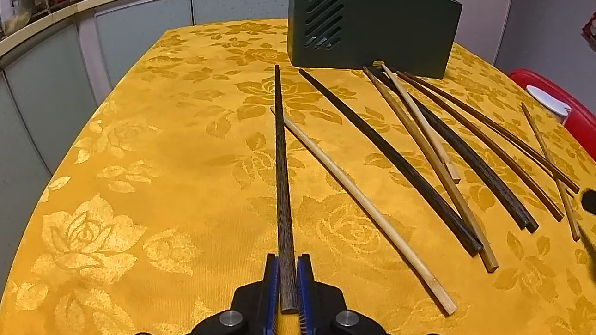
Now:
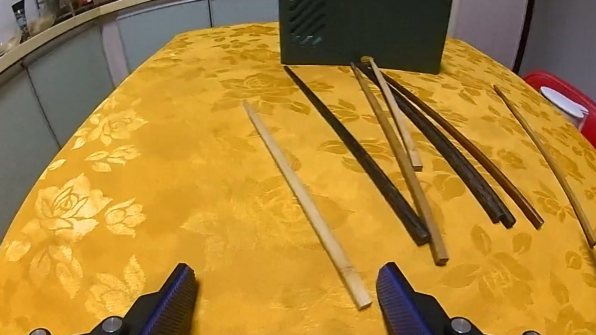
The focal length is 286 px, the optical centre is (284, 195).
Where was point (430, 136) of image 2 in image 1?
[457, 147]
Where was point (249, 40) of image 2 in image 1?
[249, 39]
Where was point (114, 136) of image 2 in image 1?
[126, 148]
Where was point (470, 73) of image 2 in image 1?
[469, 77]
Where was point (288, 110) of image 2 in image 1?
[320, 119]
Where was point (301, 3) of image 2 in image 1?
[320, 4]
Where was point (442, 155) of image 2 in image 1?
[470, 166]
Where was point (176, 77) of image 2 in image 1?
[182, 79]
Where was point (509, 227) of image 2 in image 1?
[533, 232]
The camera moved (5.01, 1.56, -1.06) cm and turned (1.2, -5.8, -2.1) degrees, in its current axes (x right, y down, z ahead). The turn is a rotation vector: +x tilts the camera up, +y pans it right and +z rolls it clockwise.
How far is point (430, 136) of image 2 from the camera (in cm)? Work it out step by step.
Same point in image 1: (457, 147)
Lens distortion: too large to triangulate
Depth by eye: about 19.7 cm
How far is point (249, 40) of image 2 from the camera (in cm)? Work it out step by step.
Same point in image 1: (249, 39)
Lens distortion: too large to triangulate
Depth by eye: about 40.3 cm
